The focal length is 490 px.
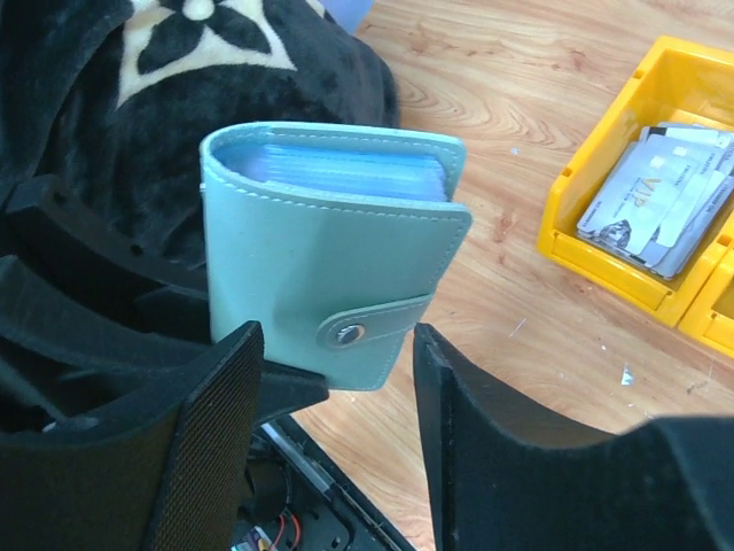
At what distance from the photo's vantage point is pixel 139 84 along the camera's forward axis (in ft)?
1.00

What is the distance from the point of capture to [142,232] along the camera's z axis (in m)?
0.37

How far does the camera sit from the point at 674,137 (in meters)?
0.40

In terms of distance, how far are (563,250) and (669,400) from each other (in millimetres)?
136

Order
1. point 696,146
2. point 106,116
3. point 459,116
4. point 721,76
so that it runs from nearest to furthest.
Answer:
1. point 106,116
2. point 721,76
3. point 696,146
4. point 459,116

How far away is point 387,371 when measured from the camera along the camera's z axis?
0.632ft

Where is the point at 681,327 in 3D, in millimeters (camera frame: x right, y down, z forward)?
(224, 37, 354)

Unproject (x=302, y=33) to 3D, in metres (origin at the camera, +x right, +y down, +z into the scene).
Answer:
(-0.050, -0.187, 0.380)

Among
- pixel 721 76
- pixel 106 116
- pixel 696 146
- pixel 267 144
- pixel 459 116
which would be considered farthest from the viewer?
pixel 459 116

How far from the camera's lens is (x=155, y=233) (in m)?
0.37

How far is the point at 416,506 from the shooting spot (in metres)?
0.44

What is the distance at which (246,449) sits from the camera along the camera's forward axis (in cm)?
12.0

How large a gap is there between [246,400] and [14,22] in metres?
0.26

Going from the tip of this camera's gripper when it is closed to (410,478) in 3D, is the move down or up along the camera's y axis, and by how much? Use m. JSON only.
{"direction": "down", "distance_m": 0.166}

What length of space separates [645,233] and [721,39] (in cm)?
19.2

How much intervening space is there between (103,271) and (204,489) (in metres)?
0.11

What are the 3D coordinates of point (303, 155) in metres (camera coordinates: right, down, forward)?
(-0.019, -0.035, 0.144)

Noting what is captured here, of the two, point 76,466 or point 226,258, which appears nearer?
point 76,466

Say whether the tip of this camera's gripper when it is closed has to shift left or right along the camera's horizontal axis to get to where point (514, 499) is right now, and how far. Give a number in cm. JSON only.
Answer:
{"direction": "right", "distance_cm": 2.5}

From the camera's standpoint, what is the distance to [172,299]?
18.0 cm

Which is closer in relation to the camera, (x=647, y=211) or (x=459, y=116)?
(x=647, y=211)

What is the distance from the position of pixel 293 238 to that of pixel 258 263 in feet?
0.05

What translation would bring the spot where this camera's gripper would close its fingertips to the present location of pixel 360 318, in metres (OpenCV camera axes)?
(0.007, -0.004, 0.014)

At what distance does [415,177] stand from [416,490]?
0.37 meters

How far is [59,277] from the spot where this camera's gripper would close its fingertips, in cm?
9.6

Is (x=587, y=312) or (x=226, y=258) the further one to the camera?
(x=587, y=312)

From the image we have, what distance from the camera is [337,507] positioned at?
1.560ft
